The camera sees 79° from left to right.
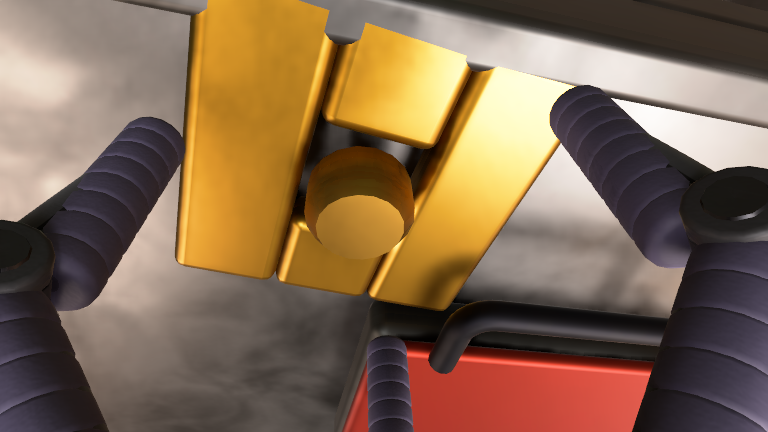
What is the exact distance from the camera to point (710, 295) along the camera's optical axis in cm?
6.0

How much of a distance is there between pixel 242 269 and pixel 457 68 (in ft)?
0.372

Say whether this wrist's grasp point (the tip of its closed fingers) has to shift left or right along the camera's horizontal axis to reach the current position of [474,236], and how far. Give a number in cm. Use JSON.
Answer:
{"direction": "right", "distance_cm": 3.8}

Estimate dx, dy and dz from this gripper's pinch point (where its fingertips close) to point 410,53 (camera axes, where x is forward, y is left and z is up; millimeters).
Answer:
(0, -10, 46)

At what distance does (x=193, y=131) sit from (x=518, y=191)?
4.35 inches

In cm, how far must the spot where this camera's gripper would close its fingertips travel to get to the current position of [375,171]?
1.8

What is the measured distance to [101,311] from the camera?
8.97 inches

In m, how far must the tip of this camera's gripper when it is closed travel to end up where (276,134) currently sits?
0.043

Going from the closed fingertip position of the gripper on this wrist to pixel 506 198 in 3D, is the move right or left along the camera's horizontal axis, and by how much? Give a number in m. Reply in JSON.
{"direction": "right", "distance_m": 0.047}

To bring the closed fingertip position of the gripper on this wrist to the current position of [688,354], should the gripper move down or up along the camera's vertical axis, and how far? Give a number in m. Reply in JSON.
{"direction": "down", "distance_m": 0.017}

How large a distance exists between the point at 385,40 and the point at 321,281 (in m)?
0.103

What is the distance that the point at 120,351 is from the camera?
0.251 meters

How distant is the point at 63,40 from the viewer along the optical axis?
0.141m

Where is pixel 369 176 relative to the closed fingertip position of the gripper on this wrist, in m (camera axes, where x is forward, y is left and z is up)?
(0.010, 0.002, 0.012)

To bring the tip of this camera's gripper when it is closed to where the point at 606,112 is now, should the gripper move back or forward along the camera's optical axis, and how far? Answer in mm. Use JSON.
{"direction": "back", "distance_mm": 35}

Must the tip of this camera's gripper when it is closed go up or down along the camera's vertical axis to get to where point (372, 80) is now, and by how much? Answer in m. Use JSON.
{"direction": "up", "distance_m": 0.040}

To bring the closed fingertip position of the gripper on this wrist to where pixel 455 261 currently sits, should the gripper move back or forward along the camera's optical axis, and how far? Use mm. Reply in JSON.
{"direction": "forward", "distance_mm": 59}

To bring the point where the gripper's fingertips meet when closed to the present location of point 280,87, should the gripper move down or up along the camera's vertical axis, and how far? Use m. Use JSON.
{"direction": "up", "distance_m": 0.038}

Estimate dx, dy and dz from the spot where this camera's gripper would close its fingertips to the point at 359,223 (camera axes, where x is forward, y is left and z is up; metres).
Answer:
(0.015, 0.005, -0.002)

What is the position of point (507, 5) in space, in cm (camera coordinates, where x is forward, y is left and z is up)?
(13.2, -3.5, 6.0)
